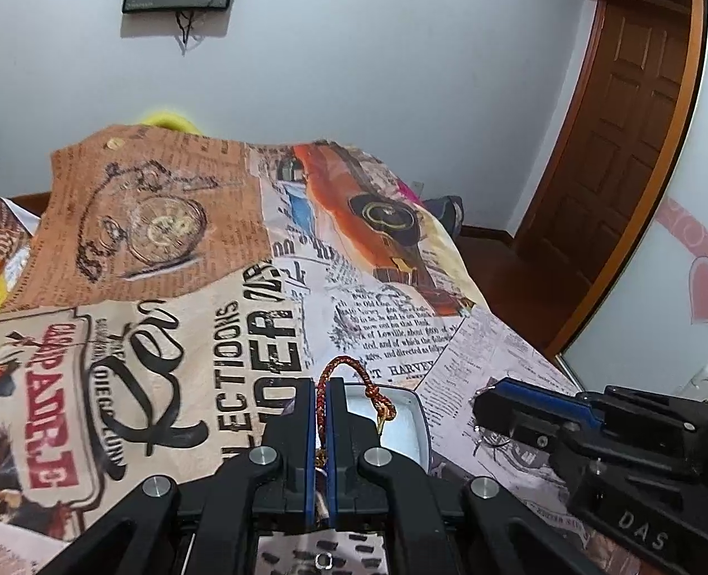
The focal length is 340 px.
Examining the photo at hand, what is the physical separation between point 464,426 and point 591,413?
146 millimetres

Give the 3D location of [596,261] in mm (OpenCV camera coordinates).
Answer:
(1353, -157, 1555)

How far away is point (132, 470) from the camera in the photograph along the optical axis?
0.527ft

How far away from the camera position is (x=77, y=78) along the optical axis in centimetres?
79.1

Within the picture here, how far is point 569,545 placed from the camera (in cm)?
4.4

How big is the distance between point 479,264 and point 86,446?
1.979 m

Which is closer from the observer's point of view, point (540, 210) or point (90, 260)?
point (90, 260)

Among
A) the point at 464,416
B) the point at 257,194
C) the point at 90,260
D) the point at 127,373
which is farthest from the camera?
the point at 257,194

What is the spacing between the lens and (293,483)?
0.230 ft

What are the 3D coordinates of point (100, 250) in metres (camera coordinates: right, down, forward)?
(-0.358, -0.058, 0.389)

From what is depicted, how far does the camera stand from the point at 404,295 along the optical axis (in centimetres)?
38.6

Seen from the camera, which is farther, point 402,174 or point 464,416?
point 402,174

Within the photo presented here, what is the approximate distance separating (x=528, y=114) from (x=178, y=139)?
186.5 centimetres

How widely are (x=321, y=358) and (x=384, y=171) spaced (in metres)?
0.610

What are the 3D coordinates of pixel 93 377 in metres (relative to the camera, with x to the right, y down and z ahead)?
(-0.194, 0.067, 0.197)

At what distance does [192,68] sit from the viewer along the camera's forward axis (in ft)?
3.264

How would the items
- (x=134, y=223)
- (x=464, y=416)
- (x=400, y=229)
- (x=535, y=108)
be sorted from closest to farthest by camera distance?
(x=464, y=416), (x=134, y=223), (x=400, y=229), (x=535, y=108)

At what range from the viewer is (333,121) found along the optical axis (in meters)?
1.359

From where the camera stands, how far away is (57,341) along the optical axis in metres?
0.249

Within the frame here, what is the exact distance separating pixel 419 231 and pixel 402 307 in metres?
0.371

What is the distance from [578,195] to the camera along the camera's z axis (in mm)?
1629

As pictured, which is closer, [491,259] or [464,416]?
[464,416]

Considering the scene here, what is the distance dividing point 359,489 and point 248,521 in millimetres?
26
